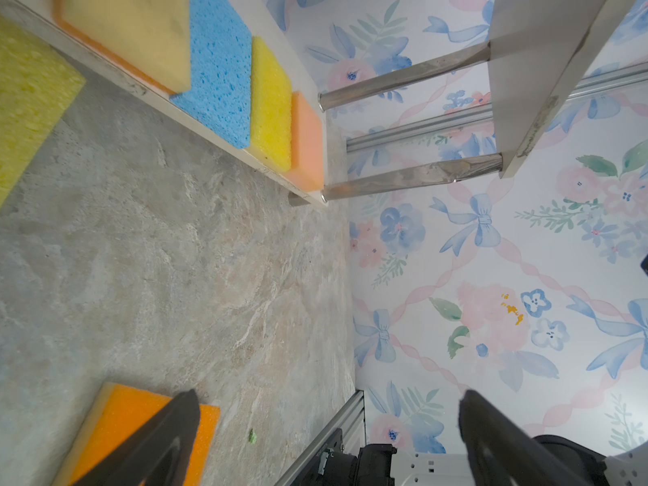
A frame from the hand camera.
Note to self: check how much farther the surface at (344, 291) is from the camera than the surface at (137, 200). Estimated 48.6 cm.
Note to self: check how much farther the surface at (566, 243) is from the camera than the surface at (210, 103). Estimated 42.8 cm.
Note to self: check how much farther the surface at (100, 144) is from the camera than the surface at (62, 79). Estimated 3.2 cm.
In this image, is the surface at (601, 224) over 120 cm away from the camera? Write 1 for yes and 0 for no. 0
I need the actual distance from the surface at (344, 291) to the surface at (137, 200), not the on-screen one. It's about 55.7 cm.
